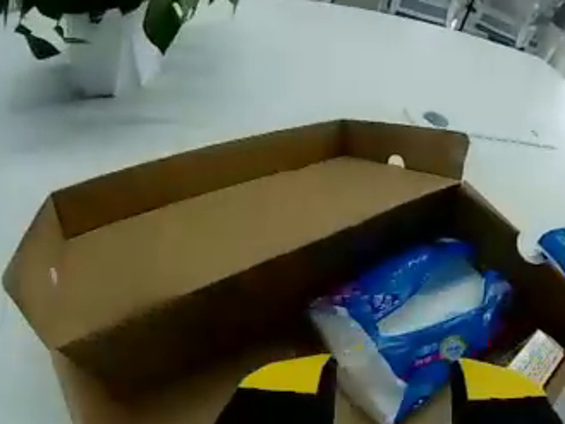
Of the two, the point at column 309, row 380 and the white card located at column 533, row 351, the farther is the white card located at column 533, row 351.
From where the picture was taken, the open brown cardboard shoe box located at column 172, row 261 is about 205 mm away.
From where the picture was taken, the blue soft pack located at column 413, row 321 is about 202 mm away.
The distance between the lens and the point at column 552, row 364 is 168 mm.
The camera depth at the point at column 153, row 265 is 203 mm.
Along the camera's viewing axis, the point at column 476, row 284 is 219 mm out.
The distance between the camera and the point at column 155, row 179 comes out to 295 mm.
